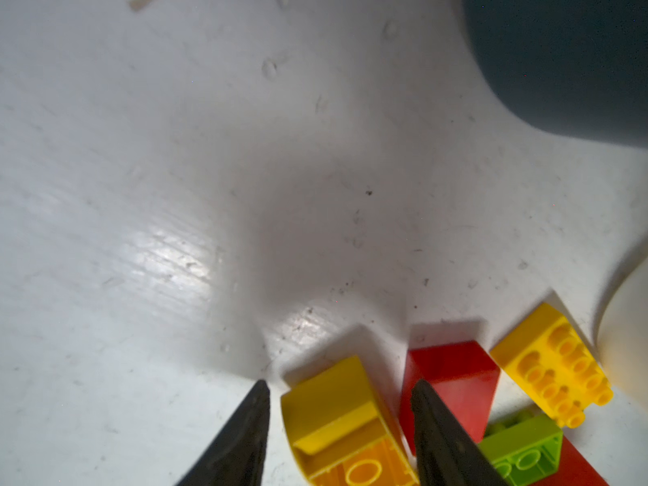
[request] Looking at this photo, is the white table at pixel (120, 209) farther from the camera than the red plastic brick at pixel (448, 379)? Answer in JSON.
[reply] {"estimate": false}
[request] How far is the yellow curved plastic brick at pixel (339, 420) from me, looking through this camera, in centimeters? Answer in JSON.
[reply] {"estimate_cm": 9.2}
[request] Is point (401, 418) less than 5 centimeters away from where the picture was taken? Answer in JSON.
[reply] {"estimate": false}
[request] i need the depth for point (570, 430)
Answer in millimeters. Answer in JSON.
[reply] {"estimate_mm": 152}
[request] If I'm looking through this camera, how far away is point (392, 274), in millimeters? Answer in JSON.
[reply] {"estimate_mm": 96}
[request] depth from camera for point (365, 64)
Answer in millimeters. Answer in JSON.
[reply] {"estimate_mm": 71}
